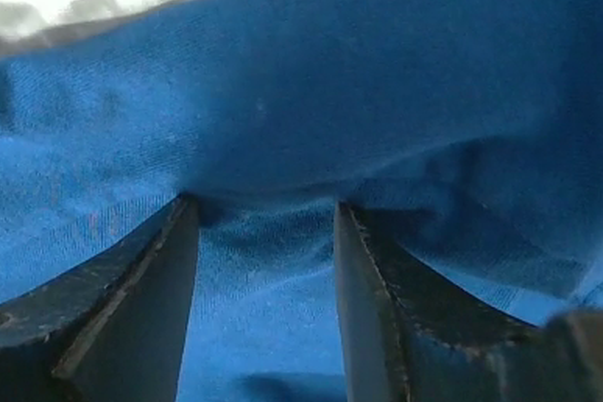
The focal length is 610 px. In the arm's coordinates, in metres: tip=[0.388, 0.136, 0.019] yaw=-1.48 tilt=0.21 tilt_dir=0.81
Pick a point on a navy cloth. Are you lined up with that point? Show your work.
Navy cloth: pixel (507, 95)
Where the gripper would land: (263, 208)
Gap right in the picture ~ 0.048 m
Gap up in the picture ~ 0.042 m
Picture right, in the arm's axes = (cos(yaw), sin(yaw)) = (cos(-1.48), sin(-1.48)) = (0.091, -0.996)
Picture up, in the arm's axes = (-sin(yaw), cos(yaw)) = (0.996, 0.091)
Move = gap right * picture right + gap up * picture up = 0.048 * (0.091, -0.996) + 0.042 * (0.996, 0.091) = (0.046, -0.044) m
Goal = tip + move = (0.388, 0.136) + (0.046, -0.044) = (0.434, 0.092) m
Distance to move = sqrt(0.046**2 + (-0.044)**2) = 0.064 m
Lined up (within 0.02 m)? 0.064 >= 0.02, so no
